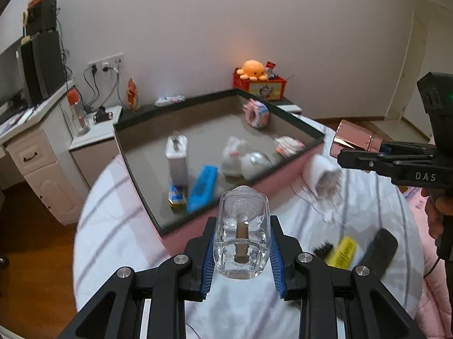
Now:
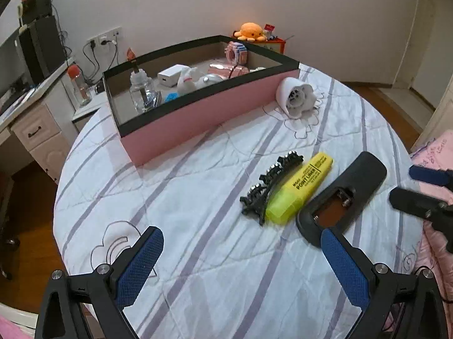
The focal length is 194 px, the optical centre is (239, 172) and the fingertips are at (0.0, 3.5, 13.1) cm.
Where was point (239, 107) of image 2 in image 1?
[272, 191]
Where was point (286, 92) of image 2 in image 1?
[316, 174]
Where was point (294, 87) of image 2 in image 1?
[325, 170]
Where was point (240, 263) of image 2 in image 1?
out of view
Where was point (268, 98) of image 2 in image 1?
[295, 174]
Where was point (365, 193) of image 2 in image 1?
[382, 270]
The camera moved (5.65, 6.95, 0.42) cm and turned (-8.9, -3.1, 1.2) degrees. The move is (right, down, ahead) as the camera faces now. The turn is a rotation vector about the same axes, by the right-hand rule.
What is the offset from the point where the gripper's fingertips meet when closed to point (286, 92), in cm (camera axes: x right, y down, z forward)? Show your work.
Match in image 1: (316, 174)
Lens distortion: too large to triangulate
Estimated depth ≈ 24.2 cm
Right of the camera ≈ 6.3 cm
Down from the camera ≈ -10.8 cm
Offset = (right, down, depth) - fingertips = (6.3, -10.8, 24.2) - (0.0, 3.5, 13.1) = (6.3, -14.3, 11.1) cm
If I closed now, would that point be between the fingertips? no
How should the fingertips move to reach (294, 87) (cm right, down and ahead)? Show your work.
Match in image 1: (325, 170)
Lens distortion: too large to triangulate
Estimated depth ≈ 23.1 cm
Right of the camera ≈ 7.2 cm
Down from the camera ≈ -11.3 cm
Offset = (right, down, depth) - fingertips = (7.2, -11.3, 23.1) - (0.0, 3.5, 13.1) = (7.2, -14.8, 10.0) cm
If I closed now, would that point be between the fingertips? no
